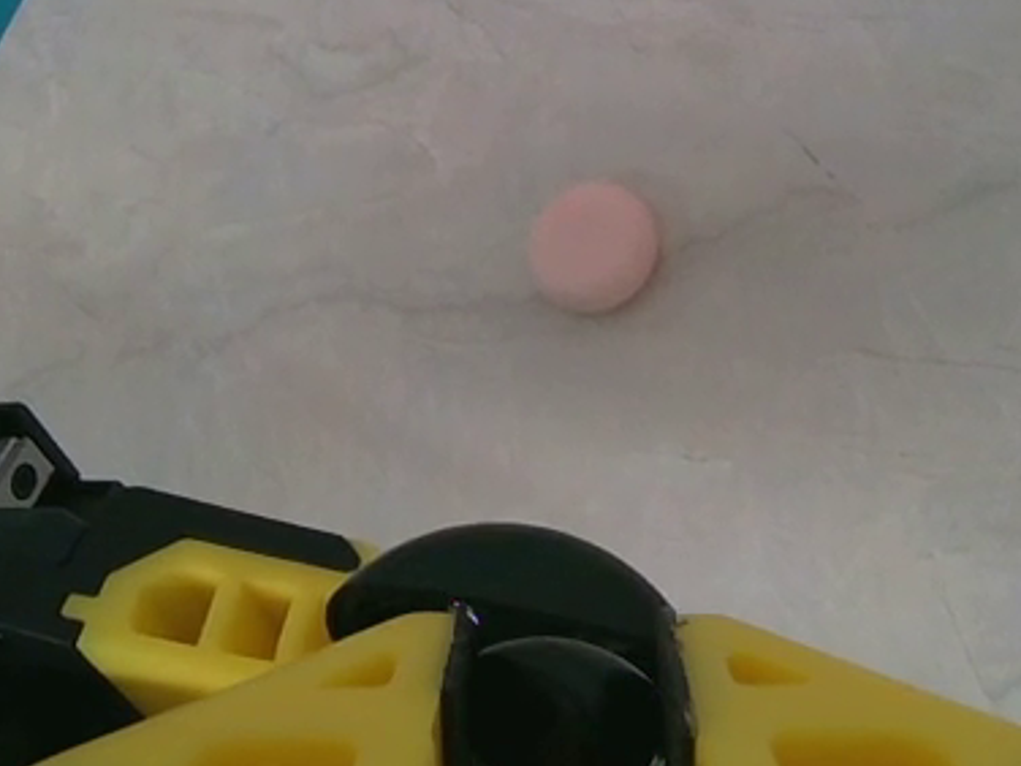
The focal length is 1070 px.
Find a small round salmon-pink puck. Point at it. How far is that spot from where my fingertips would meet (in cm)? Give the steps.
Where the fingertips would meet: at (563, 672), depth: about 9.3 cm
Small round salmon-pink puck: at (593, 240), depth: about 38.7 cm
Forward = object depth - fingertip depth = 38.7 - 9.3 = 29.4 cm
Right of the fingertips: about 1.5 cm
Down from the fingertips: about -4.6 cm
Straight-line distance = sqrt(forward^2 + right^2 + down^2) = sqrt(29.4^2 + 1.5^2 + (-4.6)^2) = 29.8 cm
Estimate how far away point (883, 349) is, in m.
0.346
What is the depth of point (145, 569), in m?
0.148
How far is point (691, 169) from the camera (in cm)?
40.3
